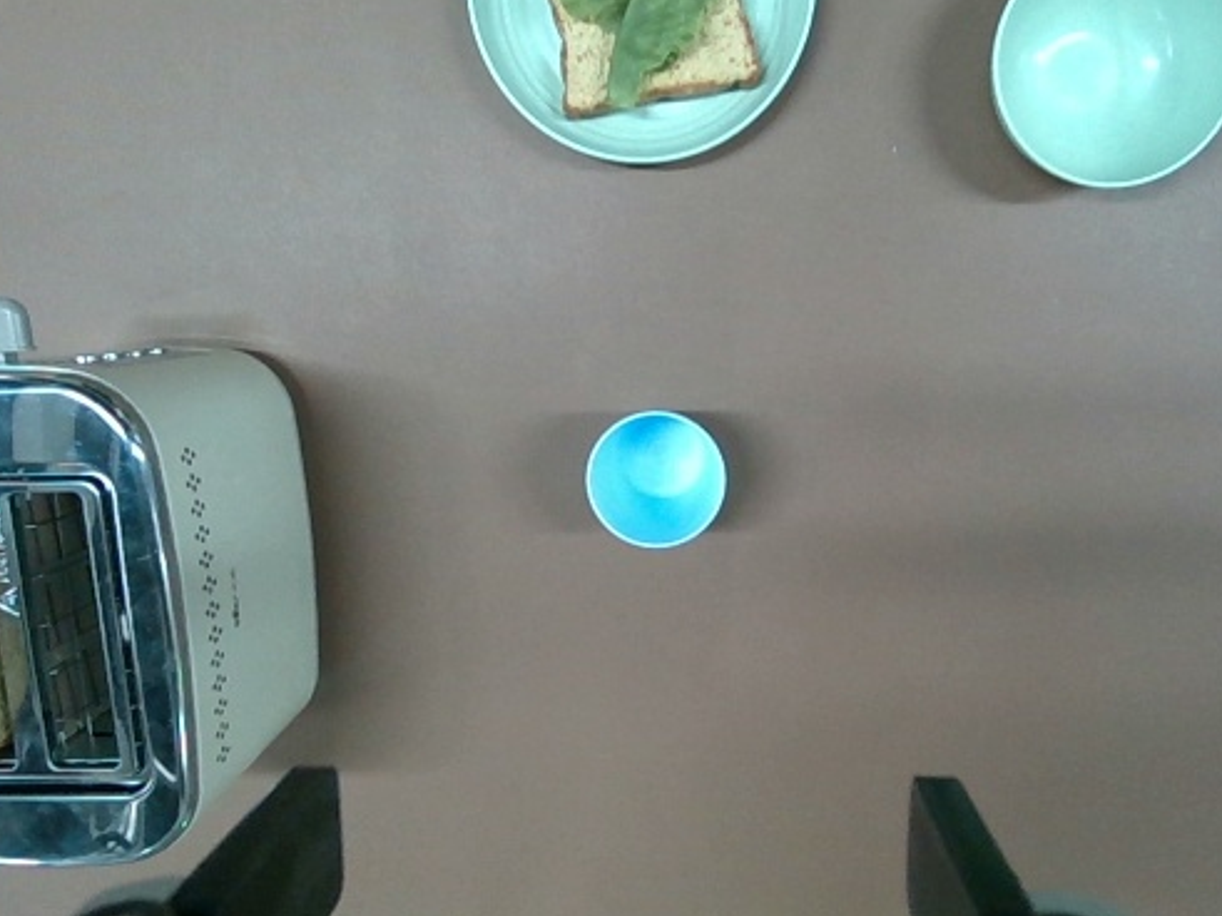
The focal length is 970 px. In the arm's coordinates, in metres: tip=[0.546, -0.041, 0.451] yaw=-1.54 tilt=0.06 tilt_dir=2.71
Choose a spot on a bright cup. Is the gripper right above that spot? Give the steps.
Bright cup: pixel (655, 471)
Where the gripper would land: (690, 463)
Error right in the picture ≈ -0.022 m
Error up in the picture ≈ -0.005 m
Picture right, in the arm's axes = (cos(yaw), sin(yaw)) = (cos(-1.54), sin(-1.54)) = (0.031, -1.000)
Picture up, in the arm's axes = (-sin(yaw), cos(yaw)) = (1.000, 0.031)
Move = error right × picture right + error up × picture up = -0.022 × (0.031, -1.000) + (-0.005) × (1.000, 0.031) = (-0.006, 0.022) m
Target = tip + move = (0.546, -0.041) + (-0.006, 0.022) = (0.540, -0.019) m
Length of the move = √((-0.006)² + 0.022²) = 0.023 m
Lined up (within 0.02 m)? 0.023 ≥ 0.02, so no
